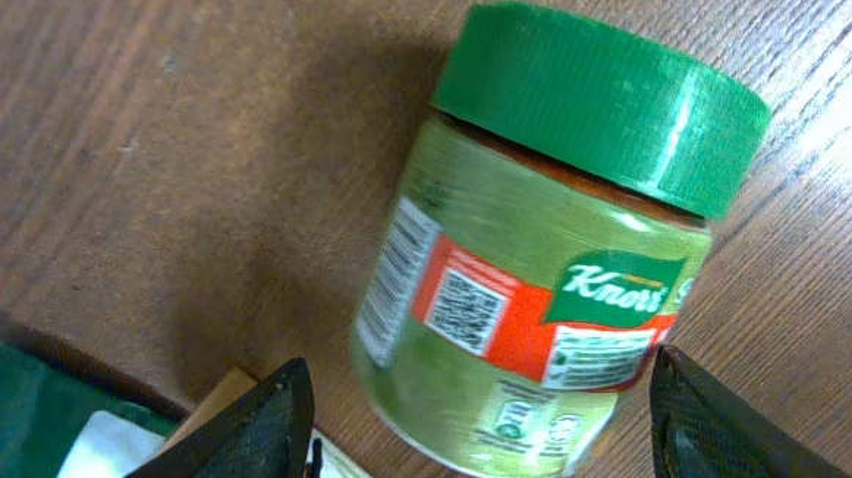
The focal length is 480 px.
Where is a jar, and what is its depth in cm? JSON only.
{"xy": [588, 142], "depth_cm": 7.7}
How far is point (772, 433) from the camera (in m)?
0.06
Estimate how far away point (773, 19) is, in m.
0.13
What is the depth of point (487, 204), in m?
0.08
